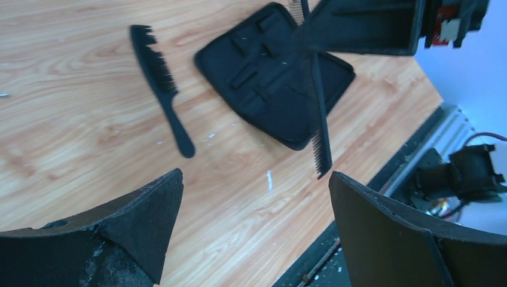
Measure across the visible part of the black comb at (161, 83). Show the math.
Real span ≈ 20.4 cm
Edge pixels: (136, 25), (192, 156)
Apparent span = √((192 − 136)² + (156 − 25)²) = 142 px
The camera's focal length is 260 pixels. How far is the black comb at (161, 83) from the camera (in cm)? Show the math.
Depth = focal length × real span ÷ apparent span = 260 × 20.4 ÷ 142 = 37.4 cm
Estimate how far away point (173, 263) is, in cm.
29.7
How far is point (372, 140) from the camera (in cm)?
50.0
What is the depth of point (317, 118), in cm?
20.6
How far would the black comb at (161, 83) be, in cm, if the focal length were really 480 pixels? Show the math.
Depth = focal length × real span ÷ apparent span = 480 × 20.4 ÷ 142 = 69.0 cm
